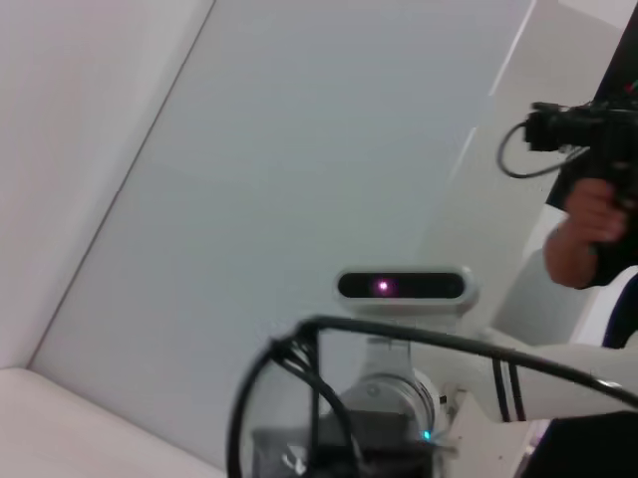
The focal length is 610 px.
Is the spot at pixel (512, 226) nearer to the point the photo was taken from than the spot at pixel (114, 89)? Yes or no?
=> No.
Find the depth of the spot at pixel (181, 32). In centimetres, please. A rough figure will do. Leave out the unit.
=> 79
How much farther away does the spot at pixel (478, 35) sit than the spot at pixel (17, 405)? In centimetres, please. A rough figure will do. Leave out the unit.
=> 12
